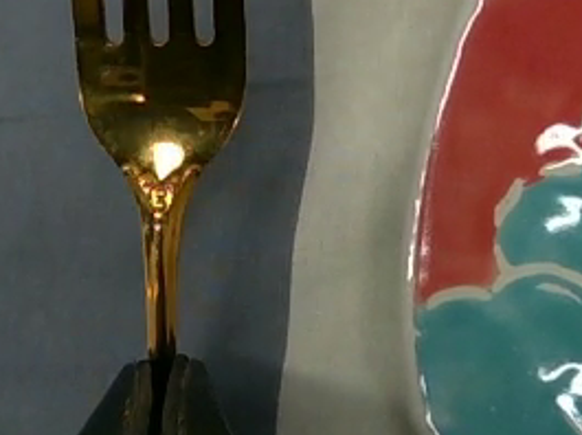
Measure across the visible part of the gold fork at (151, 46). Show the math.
Physical size ≈ 2.6 cm
Endpoints: (78, 54), (245, 38)
Size in pixels = √((245 − 78)² + (54 − 38)²) = 168 px
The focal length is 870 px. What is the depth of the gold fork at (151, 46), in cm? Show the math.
Distance = focal length × physical size / size in pixels = 870 × 2.6 / 168 = 13.5 cm
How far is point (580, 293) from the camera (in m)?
0.131
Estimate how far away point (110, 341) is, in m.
0.177
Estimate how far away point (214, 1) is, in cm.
13.7
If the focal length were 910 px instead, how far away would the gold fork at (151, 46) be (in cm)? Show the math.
Distance = focal length × physical size / size in pixels = 910 × 2.6 / 168 = 14.1 cm
